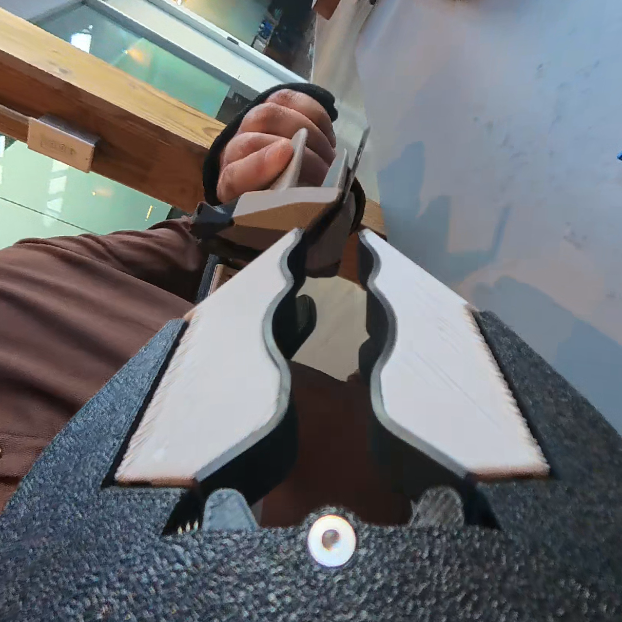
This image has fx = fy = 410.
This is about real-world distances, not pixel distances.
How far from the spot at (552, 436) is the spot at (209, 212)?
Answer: 0.185 m
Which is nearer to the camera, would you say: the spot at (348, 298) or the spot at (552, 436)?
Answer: the spot at (552, 436)
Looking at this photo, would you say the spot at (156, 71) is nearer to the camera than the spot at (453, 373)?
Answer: no
